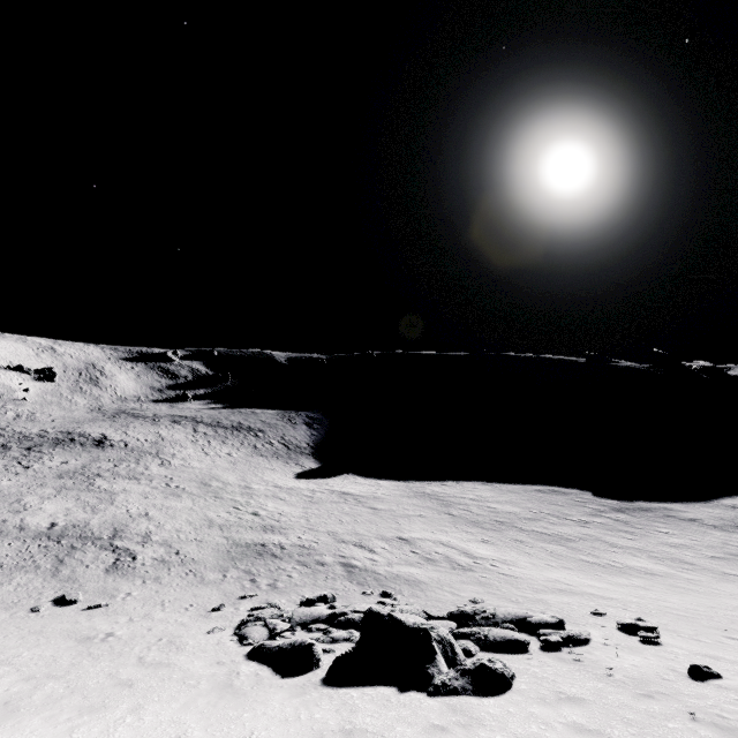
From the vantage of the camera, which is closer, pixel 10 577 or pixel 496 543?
pixel 10 577

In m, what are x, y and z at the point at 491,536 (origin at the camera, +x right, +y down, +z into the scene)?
(8.81, 12.04, 26.48)

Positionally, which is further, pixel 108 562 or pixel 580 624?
pixel 108 562

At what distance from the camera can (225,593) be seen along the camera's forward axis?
51.3 feet

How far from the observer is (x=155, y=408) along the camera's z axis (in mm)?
76750

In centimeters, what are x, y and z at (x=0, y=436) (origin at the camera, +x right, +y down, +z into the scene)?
(-4612, 844, 4619)

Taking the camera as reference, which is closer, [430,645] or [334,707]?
[334,707]

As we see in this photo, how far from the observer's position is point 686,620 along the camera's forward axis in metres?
12.4

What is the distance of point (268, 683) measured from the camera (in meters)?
8.22

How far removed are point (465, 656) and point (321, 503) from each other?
2547 centimetres

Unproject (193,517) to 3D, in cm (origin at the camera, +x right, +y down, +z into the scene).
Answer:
(-1252, 1055, 2627)

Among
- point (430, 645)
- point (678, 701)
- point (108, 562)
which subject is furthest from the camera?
point (108, 562)

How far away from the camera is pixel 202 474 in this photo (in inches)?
1593

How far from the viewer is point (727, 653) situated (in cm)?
916

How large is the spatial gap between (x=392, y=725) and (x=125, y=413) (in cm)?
7729

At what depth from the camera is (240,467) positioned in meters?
47.0

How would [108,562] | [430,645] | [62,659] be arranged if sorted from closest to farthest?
[430,645], [62,659], [108,562]

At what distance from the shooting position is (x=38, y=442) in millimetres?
44844

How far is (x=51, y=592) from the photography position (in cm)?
1514

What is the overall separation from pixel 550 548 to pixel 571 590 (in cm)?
814

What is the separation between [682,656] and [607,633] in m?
2.17

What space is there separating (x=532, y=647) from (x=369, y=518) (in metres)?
20.2

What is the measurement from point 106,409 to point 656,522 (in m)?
84.5
